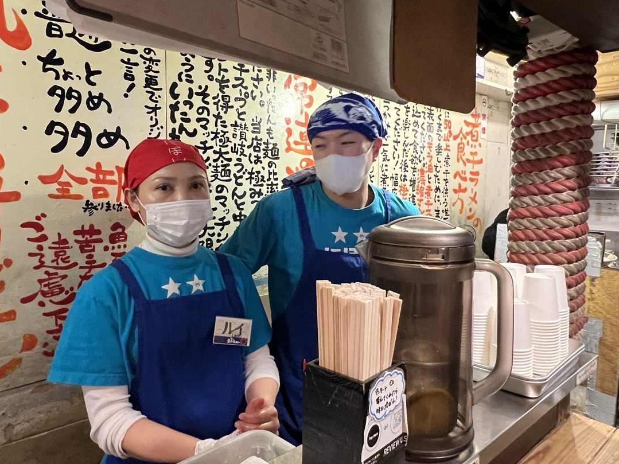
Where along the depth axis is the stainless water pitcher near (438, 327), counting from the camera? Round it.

59 cm or so.

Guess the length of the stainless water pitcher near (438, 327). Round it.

Around 26 cm, longest side.

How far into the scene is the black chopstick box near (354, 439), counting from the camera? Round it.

It's 46 cm away.

